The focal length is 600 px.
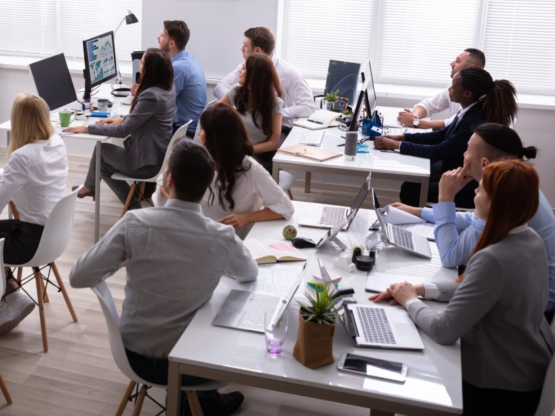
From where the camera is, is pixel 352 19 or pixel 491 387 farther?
pixel 352 19

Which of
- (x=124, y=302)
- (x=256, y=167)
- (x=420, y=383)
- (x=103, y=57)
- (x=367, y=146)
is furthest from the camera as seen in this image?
(x=103, y=57)

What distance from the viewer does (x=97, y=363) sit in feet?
9.84

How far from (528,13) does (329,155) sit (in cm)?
276

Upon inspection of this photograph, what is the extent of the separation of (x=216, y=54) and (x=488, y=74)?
2802mm

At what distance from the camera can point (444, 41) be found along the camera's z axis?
5.53m

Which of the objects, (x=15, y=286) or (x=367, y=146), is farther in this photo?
(x=367, y=146)

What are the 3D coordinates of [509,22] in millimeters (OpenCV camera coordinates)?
(2061, -1644, 5401)

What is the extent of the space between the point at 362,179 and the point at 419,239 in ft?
9.76

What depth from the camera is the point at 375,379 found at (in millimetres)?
1758

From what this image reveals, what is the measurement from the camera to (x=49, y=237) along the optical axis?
2.90 m

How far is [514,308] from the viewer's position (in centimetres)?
190

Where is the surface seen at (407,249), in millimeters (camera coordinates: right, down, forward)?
(556, 178, 2602)

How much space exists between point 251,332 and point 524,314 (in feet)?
2.82

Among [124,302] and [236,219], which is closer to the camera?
[124,302]

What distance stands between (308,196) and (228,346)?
3793mm

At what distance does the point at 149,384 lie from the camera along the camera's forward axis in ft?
6.86

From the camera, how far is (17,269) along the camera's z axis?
3.67m

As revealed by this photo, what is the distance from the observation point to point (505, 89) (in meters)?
3.61

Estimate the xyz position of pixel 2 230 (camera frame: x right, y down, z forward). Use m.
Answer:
(-1.41, 0.12, 3.07)

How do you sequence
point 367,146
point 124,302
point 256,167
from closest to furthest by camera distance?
point 124,302 → point 256,167 → point 367,146

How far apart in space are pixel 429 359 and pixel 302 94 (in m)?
3.44

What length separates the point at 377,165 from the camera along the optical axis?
3751 mm
